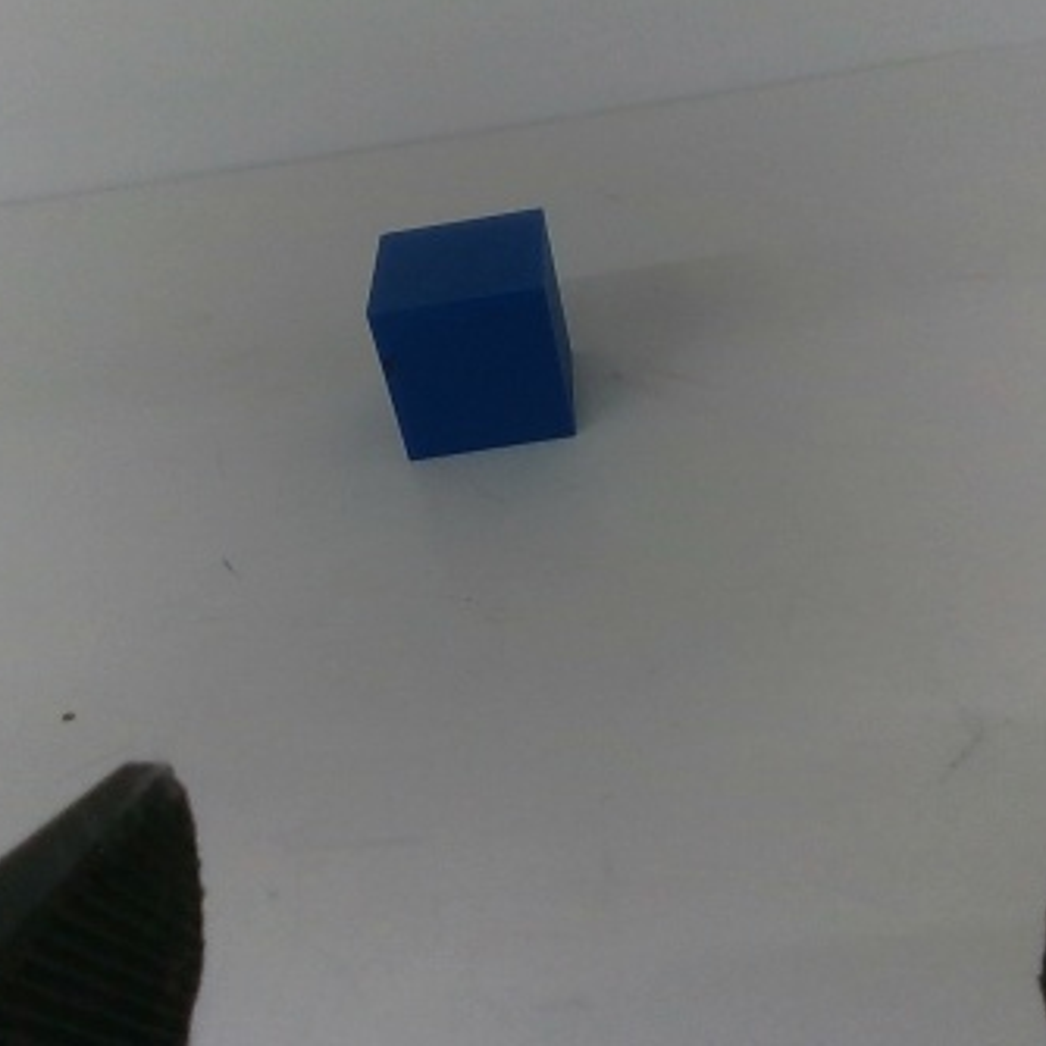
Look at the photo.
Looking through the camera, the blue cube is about 39.8 centimeters away.
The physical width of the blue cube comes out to 5.4 centimeters.
